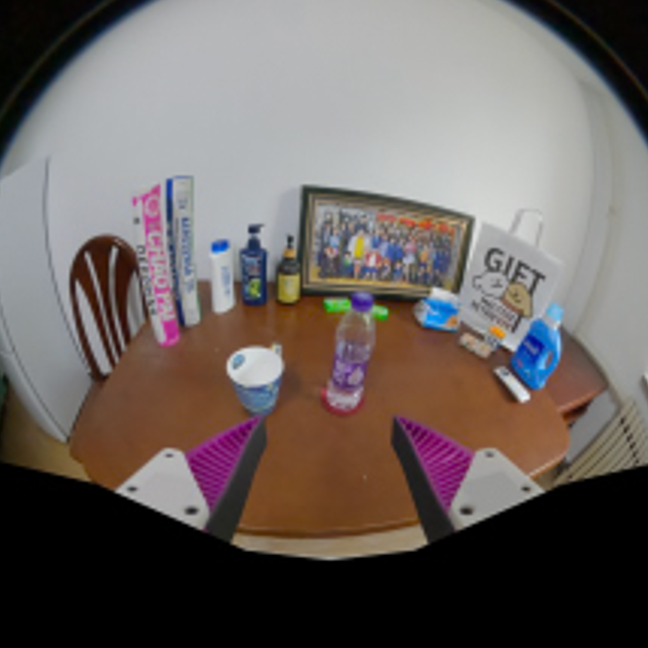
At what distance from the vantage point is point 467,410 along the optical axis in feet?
1.662

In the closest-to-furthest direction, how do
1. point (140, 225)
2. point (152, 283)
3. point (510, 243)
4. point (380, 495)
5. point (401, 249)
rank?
point (380, 495) < point (140, 225) < point (152, 283) < point (510, 243) < point (401, 249)

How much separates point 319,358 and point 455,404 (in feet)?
1.094

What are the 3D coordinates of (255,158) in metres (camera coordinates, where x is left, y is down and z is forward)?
(0.214, -0.506, 0.681)

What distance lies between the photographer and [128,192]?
645mm

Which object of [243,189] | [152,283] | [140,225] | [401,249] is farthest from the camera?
[401,249]

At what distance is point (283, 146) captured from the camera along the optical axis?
670 millimetres

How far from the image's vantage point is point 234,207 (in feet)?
2.490

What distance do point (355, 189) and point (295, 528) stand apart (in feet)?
2.893

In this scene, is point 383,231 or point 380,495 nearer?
point 380,495

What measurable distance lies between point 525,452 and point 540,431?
0.340 ft

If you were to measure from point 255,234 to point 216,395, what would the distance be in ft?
1.392

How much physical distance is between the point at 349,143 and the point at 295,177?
8.05 inches

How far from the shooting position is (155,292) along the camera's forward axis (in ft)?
1.613

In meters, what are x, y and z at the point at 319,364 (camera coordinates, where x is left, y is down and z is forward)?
(0.011, 0.093, 0.595)

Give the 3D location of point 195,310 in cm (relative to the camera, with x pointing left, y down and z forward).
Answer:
(34.3, -3.5, 64.7)

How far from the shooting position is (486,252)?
695mm

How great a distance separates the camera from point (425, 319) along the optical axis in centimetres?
76.6

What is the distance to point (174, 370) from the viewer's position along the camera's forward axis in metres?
0.513

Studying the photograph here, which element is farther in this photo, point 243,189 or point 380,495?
point 243,189

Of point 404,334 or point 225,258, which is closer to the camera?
point 225,258

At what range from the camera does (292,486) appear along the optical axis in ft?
1.158

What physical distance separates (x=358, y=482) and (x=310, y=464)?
85mm
